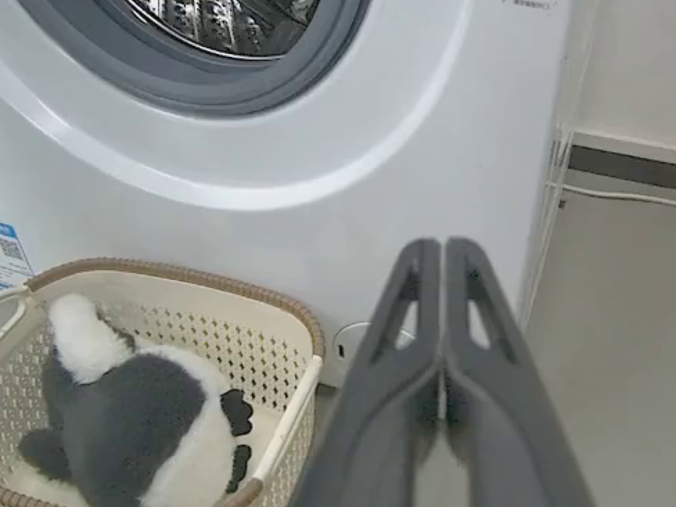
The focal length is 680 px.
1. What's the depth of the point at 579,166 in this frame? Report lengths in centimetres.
approximately 100.5cm
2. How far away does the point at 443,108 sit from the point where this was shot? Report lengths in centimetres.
approximately 45.0cm
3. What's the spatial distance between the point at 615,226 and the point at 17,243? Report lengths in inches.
approximately 29.5in
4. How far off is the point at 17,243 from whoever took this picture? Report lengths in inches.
approximately 30.0in
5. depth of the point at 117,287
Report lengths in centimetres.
approximately 68.5cm
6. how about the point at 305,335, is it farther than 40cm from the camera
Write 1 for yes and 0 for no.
1
